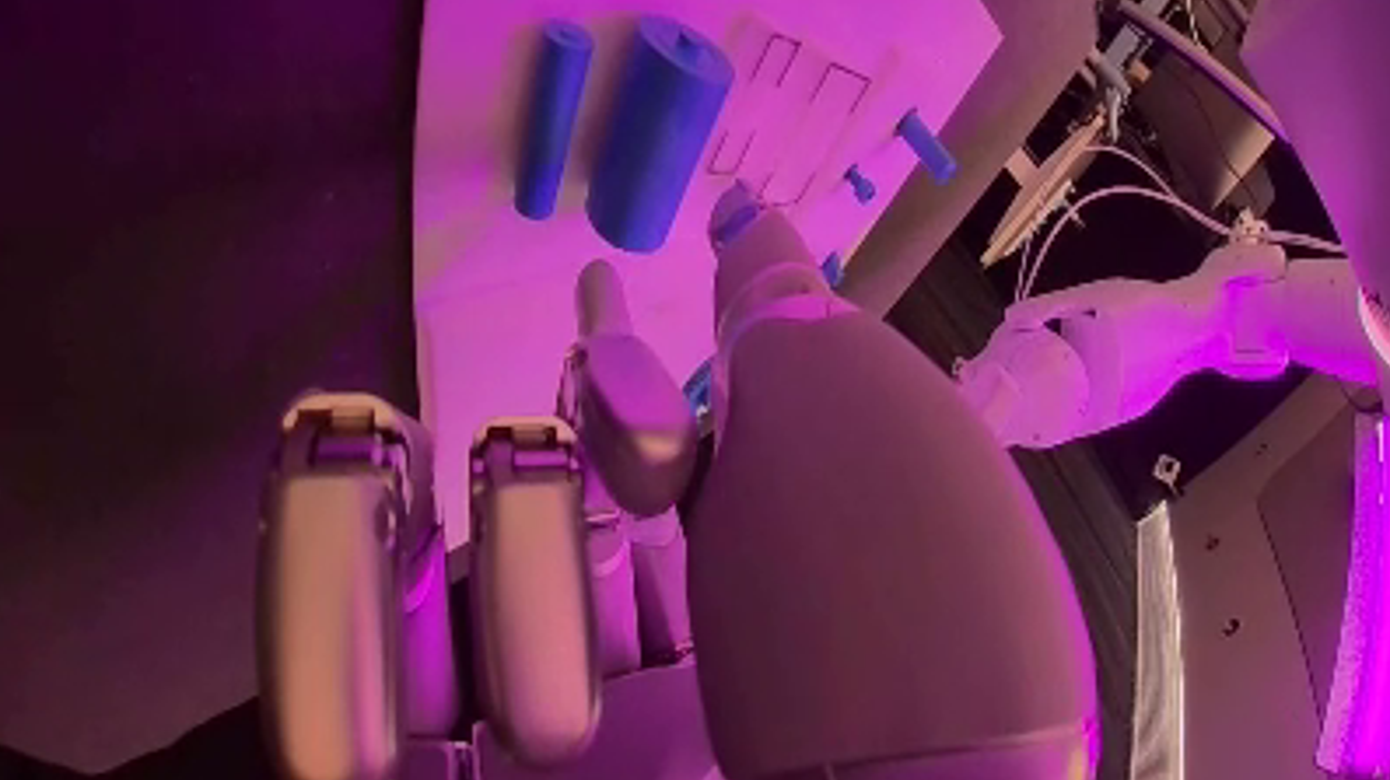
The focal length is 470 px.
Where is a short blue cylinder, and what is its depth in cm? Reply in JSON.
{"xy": [673, 82], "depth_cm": 12.0}
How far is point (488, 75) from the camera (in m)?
0.11
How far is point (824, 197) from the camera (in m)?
0.29
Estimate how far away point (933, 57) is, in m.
0.25
